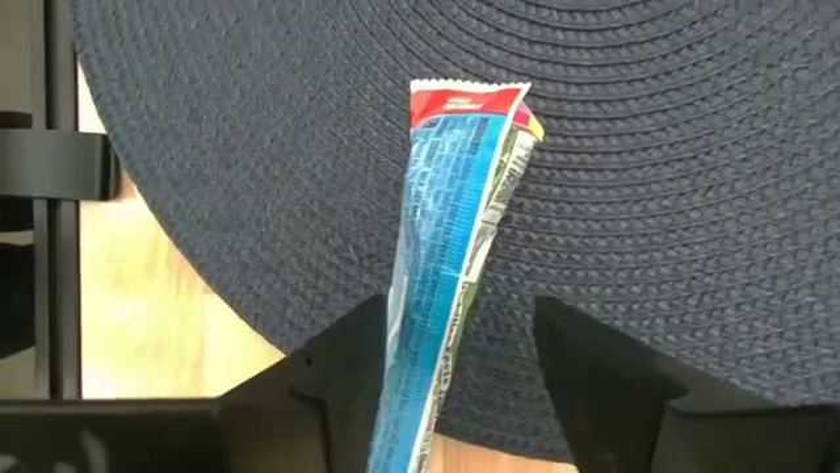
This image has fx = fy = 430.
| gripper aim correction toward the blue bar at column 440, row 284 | Left: 0.2 inches, up: 0.3 inches. |
